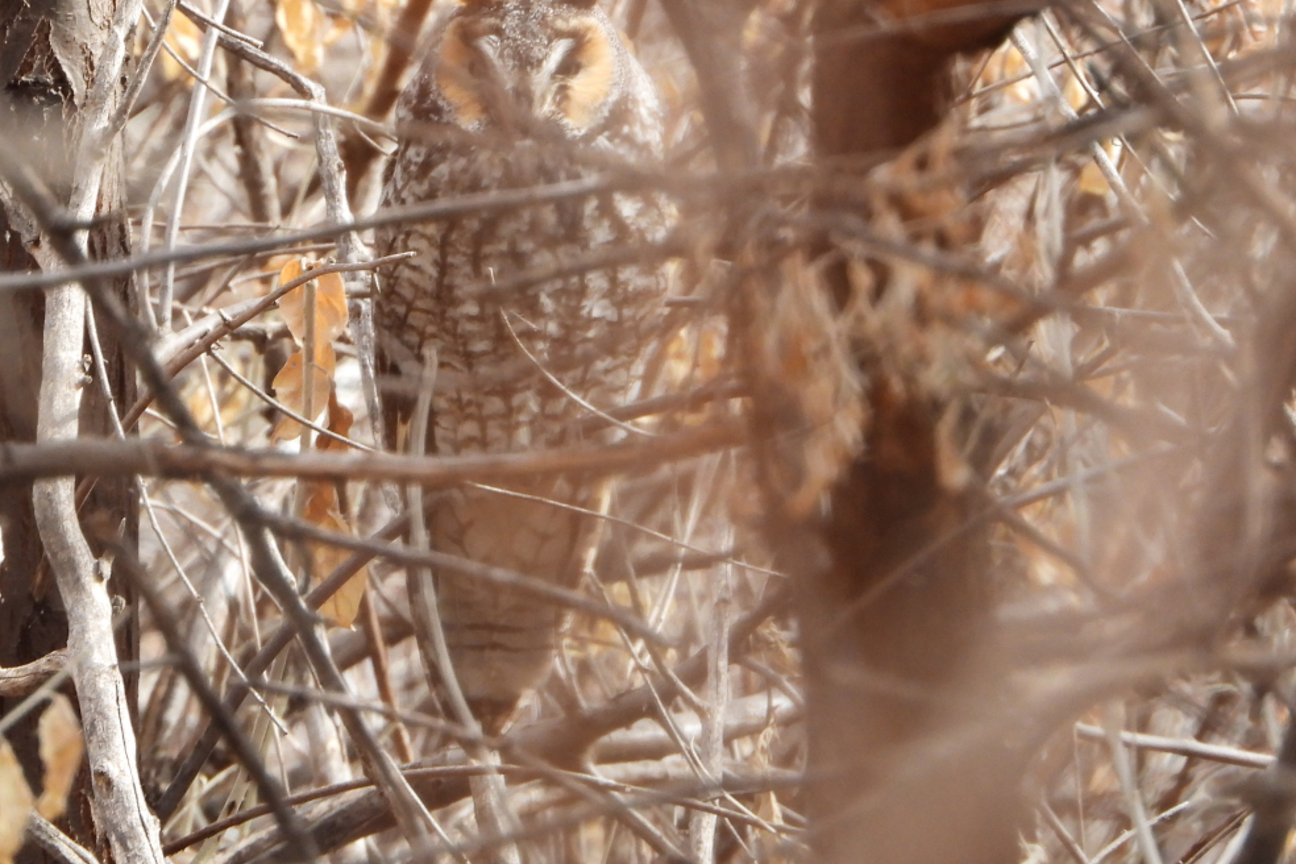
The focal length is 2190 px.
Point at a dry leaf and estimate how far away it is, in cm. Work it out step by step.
Position in the image: (337, 523)
Edge pixels: (328, 402), (339, 627)
Size in the image = sqrt((339 - 328)^2 + (627 - 402)^2) = 225 px
Actual size ≈ 8.8 cm
Distance from the camera = focal length * actual size / size in the image = 2190 * 8.8 / 225 = 85.7 cm
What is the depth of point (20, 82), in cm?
85.5
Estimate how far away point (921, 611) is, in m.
0.624
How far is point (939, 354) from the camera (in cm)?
59.7
